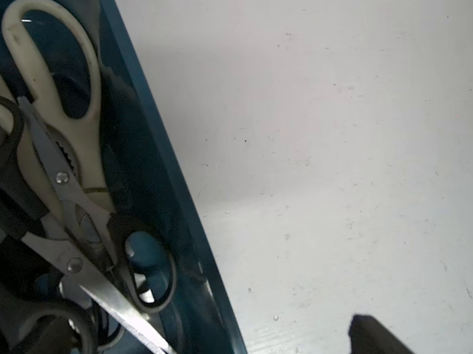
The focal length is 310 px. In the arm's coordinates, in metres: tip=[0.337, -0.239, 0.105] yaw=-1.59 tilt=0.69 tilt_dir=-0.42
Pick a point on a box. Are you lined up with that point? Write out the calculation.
Box: pixel (151, 131)
Spot straight below the gripper: (170, 279)
Gap right in the picture ≈ -0.016 m
Gap up in the picture ≈ 0.063 m
Picture right, in the arm's axes = (cos(yaw), sin(yaw)) = (cos(-1.59), sin(-1.59)) = (-0.019, -1.000)
Picture up, in the arm's axes = (-sin(yaw), cos(yaw)) = (1.000, -0.019)
Move = gap right * picture right + gap up * picture up = -0.016 * (-0.019, -1.000) + 0.063 * (1.000, -0.019) = (0.063, 0.015) m
Target = tip + move = (0.337, -0.239) + (0.063, 0.015) = (0.400, -0.224) m
Length of the move = sqrt(0.063^2 + 0.015^2) = 0.065 m
Lined up (within 0.02 m)? 0.065 >= 0.02, so no
